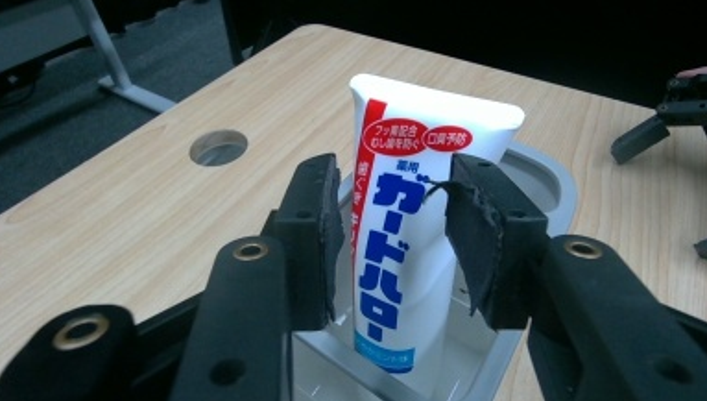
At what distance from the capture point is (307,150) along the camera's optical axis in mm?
342

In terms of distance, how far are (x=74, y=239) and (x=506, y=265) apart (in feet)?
0.996

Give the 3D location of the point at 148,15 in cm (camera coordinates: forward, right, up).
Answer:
(213.0, -108.8, 98.2)

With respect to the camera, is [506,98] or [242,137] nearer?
[242,137]

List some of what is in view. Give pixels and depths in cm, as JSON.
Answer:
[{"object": "white toothpaste tube", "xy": [412, 220], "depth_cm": 13.2}]

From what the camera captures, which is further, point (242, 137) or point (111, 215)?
point (242, 137)

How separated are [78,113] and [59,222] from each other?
158.6cm

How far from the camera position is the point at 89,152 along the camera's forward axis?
1.411m

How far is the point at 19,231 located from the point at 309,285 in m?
0.307

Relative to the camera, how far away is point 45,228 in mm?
291

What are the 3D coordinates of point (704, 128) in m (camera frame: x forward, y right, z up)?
(0.296, 0.270, 0.055)

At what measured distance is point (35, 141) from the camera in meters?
1.467

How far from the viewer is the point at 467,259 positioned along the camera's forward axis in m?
0.094

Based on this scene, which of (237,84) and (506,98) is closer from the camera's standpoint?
(506,98)

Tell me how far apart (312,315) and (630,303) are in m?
0.057

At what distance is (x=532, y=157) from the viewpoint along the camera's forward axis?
0.157 m

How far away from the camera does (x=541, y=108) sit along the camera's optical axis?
1.241 ft

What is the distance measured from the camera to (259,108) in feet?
1.268
